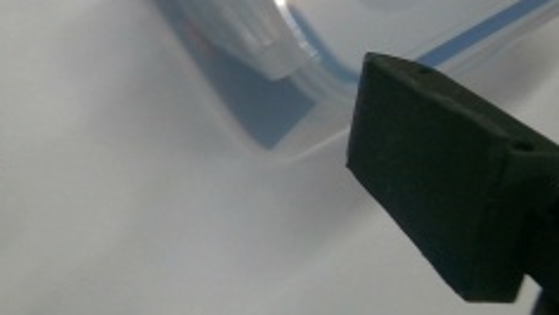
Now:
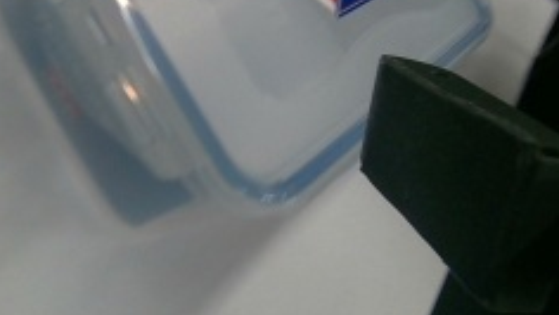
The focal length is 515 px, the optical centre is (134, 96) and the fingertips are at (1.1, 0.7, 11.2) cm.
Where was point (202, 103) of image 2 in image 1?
[305, 11]
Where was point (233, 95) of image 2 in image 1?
[335, 4]
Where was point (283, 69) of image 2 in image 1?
out of view
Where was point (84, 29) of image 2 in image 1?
out of view
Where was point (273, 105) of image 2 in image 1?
[381, 15]
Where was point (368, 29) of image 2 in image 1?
out of view
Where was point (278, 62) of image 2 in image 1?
out of view
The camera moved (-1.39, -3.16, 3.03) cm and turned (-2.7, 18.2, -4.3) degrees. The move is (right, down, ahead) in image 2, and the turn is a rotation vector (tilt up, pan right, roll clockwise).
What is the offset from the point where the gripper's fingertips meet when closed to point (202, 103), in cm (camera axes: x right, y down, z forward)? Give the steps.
Same point in image 1: (305, 11)
Lens distortion: small
Corrected for the turn = (305, 11) rotated by (2.7, -18.2, 4.3) degrees = (143, -3)
Disparity in y = -3 - 103 = -106 px
Pixels from centre = -3 - 96 = -99 px
Depth = (focal length * move down - pixels from centre * move ahead) / disparity = (515 * (-3.16) - (-99) * 3.03) / (-106) = (-1627.4 - (-299.97)) / (-106) = -1327.43 / (-106) = 12.5 cm
Right of the camera = (x - centre x) * depth / focal length = (202 - 134) * 12.5 / 515 = 1.7 cm
Down from the camera = (y - centre y) * depth / focal length = (103 - 96) * 12.5 / 515 = 0.2 cm
Offset = (right, down, depth) - fingertips = (1.7, 0.2, 12.5) - (1.1, 0.7, 11.2) = (0.6, -0.5, 1.3) cm
Between the fingers? maybe
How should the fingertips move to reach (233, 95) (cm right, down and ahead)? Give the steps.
Same point in image 1: (335, 4)
Lens distortion: small
Corrected for the turn = (335, 4) rotated by (2.7, -18.2, 4.3) degrees = (170, -6)
Disparity in y = -6 - 95 = -101 px
Pixels from centre = -6 - 96 = -102 px
Depth = (focal length * move down - pixels from centre * move ahead) / disparity = (515 * (-3.16) - (-102) * 3.03) / (-101) = (-1627.4 - (-309.06)) / (-101) = -1318.34 / (-101) = 13.1 cm
Right of the camera = (x - centre x) * depth / focal length = (233 - 134) * 13.1 / 515 = 2.5 cm
Down from the camera = (y - centre y) * depth / focal length = (95 - 96) * 13.1 / 515 = 0.0 cm
Offset = (right, down, depth) - fingertips = (2.5, 0.0, 13.1) - (1.1, 0.7, 11.2) = (1.4, -0.7, 1.9) cm
Between the fingers? no
